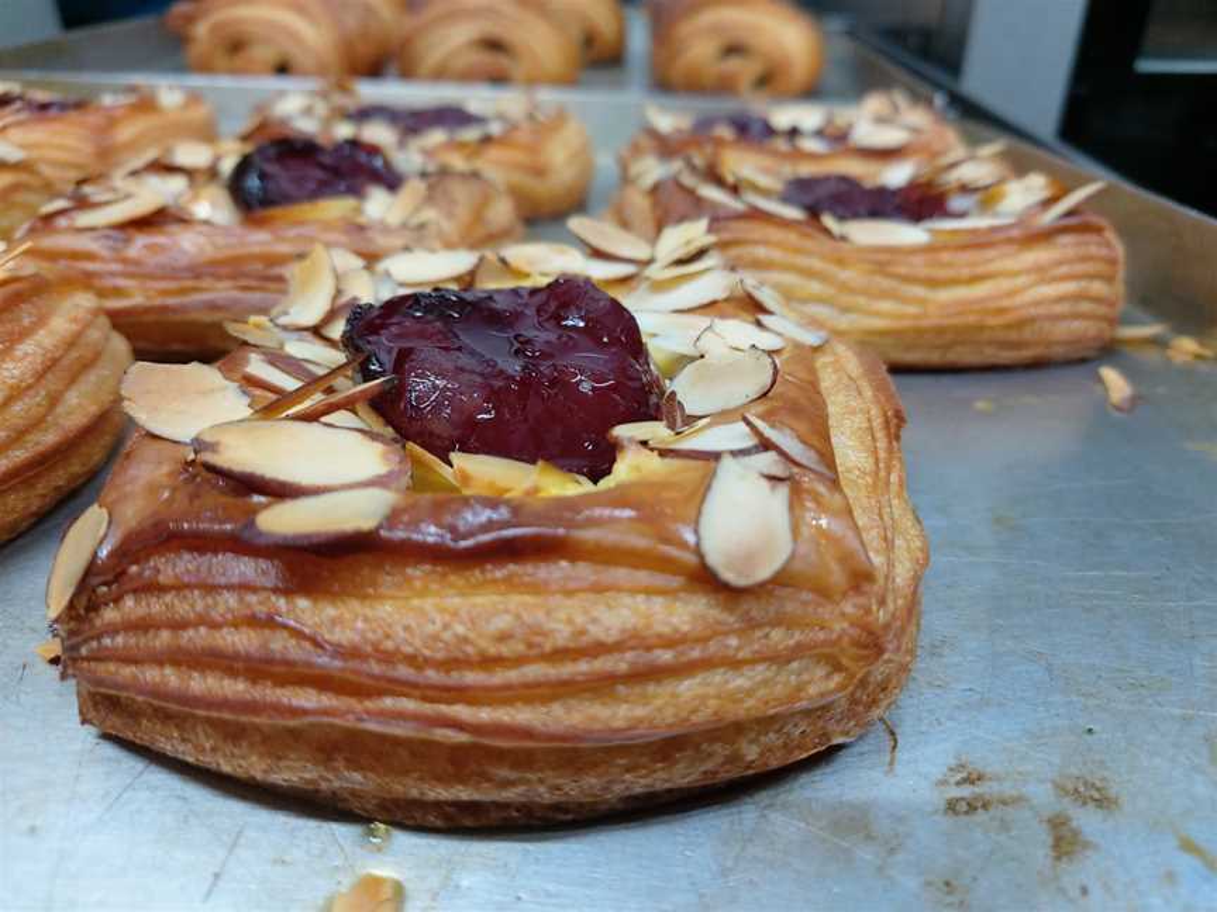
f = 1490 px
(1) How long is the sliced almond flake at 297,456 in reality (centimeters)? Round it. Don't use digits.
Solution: Two centimetres.
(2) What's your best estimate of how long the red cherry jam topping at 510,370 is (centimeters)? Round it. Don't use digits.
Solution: Four centimetres.
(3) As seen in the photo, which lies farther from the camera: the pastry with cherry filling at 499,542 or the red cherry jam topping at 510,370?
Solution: The red cherry jam topping.
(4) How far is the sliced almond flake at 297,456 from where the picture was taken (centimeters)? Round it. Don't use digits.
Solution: Fifteen centimetres.
